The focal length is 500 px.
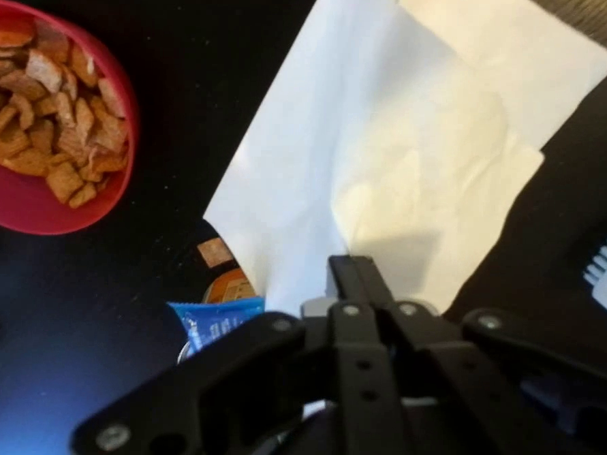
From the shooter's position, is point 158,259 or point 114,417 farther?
point 158,259

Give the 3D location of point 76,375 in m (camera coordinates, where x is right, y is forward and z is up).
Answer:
(-0.185, 0.394, -0.121)

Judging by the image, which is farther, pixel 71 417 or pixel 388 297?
pixel 71 417

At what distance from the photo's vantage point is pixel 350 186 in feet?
0.551

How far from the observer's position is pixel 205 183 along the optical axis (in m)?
0.304

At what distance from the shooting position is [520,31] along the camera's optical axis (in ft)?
0.836

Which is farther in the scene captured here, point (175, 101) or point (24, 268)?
point (24, 268)

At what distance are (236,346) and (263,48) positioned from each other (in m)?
0.196

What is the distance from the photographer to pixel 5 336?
37.8 cm

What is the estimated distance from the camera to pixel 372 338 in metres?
0.114

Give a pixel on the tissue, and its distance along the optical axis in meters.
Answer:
[390,159], 0.168 meters

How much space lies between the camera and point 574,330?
1.117ft

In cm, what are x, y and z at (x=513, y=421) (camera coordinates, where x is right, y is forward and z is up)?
(3.4, 8.3, -3.1)

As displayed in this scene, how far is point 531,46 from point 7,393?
18.05 inches

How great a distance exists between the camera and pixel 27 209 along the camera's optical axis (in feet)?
0.917

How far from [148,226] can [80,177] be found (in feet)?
0.182

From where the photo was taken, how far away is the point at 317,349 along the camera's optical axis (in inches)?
4.75

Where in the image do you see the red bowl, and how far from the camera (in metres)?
(2, 195), 0.278 metres

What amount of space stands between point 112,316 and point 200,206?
121 millimetres
